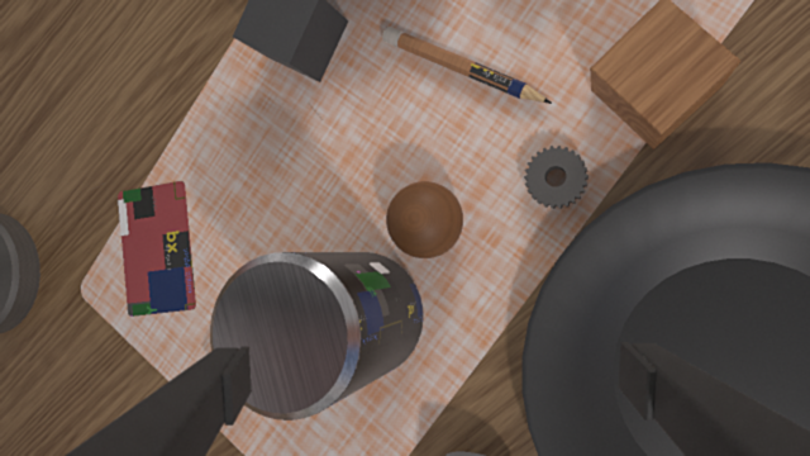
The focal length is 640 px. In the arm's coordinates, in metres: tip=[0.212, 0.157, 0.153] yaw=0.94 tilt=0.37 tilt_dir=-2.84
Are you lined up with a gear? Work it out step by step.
Gear: pixel (553, 162)
Spot straight below the gripper: (526, 302)
Offset right in the picture ≈ 0.017 m
Offset up in the picture ≈ 0.075 m
Picture right, in the arm's axes = (cos(yaw), sin(yaw)) = (cos(0.94), sin(0.94)) = (0.590, 0.808)
Picture up, in the arm's axes = (-sin(yaw), cos(yaw)) = (-0.808, 0.590)
Move = offset right * picture right + offset up * picture up = 0.017 * (0.590, 0.808) + 0.075 * (-0.808, 0.590) = (-0.051, 0.058) m
New position = tip + move = (0.212, 0.157) + (-0.051, 0.058) = (0.161, 0.215) m
Length of the move = sqrt((-0.051)^2 + 0.058^2) = 0.077 m
Lined up (within 0.02 m)? 0.077 >= 0.02, so no
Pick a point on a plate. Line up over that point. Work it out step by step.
Plate: pixel (679, 293)
Spot straight below the gripper: (526, 302)
Offset right in the picture ≈ 0.078 m
Offset up in the picture ≈ 0.005 m
Picture right, in the arm's axes = (cos(yaw), sin(yaw)) = (cos(0.94), sin(0.94)) = (0.590, 0.808)
Picture up, in the arm's axes = (-sin(yaw), cos(yaw)) = (-0.808, 0.590)
Move = offset right * picture right + offset up * picture up = 0.078 * (0.590, 0.808) + 0.005 * (-0.808, 0.590) = (0.042, 0.066) m
New position = tip + move = (0.212, 0.157) + (0.042, 0.066) = (0.254, 0.223) m
Length of the move = sqrt(0.042^2 + 0.066^2) = 0.078 m
Lined up to begin with (within 0.02 m)? 0.078 >= 0.02, so no
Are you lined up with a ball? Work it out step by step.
Ball: pixel (424, 219)
Spot straight below the gripper: (526, 302)
Offset right in the picture ≈ -0.047 m
Offset up in the picture ≈ 0.045 m
Picture right, in the arm's axes = (cos(yaw), sin(yaw)) = (cos(0.94), sin(0.94)) = (0.590, 0.808)
Picture up, in the arm's axes = (-sin(yaw), cos(yaw)) = (-0.808, 0.590)
Move = offset right * picture right + offset up * picture up = -0.047 * (0.590, 0.808) + 0.045 * (-0.808, 0.590) = (-0.064, -0.011) m
New position = tip + move = (0.212, 0.157) + (-0.064, -0.011) = (0.148, 0.146) m
Length of the move = sqrt((-0.064)^2 + (-0.011)^2) = 0.065 m
Lined up (within 0.02 m)? 0.065 >= 0.02, so no
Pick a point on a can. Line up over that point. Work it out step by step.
Can: pixel (317, 326)
Spot straight below the gripper: (526, 302)
Offset right in the picture ≈ -0.077 m
Offset up in the picture ≈ -0.003 m
Picture right, in the arm's axes = (cos(yaw), sin(yaw)) = (cos(0.94), sin(0.94)) = (0.590, 0.808)
Picture up, in the arm's axes = (-sin(yaw), cos(yaw)) = (-0.808, 0.590)
Move = offset right * picture right + offset up * picture up = -0.077 * (0.590, 0.808) + (-0.003) * (-0.808, 0.590) = (-0.043, -0.064) m
New position = tip + move = (0.212, 0.157) + (-0.043, -0.064) = (0.169, 0.093) m
Length of the move = sqrt((-0.043)^2 + (-0.064)^2) = 0.077 m
Lined up to begin with (within 0.02 m)? 0.077 >= 0.02, so no
